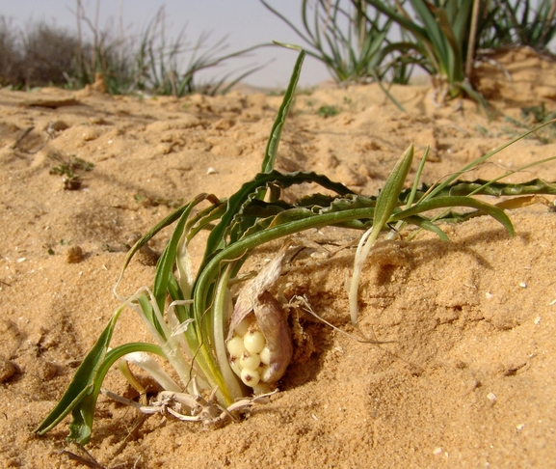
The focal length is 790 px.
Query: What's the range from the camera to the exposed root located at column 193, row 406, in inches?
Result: The camera is 8.3 in from the exposed root located at column 193, row 406.
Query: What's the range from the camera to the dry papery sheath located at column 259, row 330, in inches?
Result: The camera is 8.4 in from the dry papery sheath located at column 259, row 330.
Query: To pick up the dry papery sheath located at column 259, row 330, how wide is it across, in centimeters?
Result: About 1.6 cm across.
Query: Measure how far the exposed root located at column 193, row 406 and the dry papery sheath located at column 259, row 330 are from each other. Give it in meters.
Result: Looks like 0.027 m.
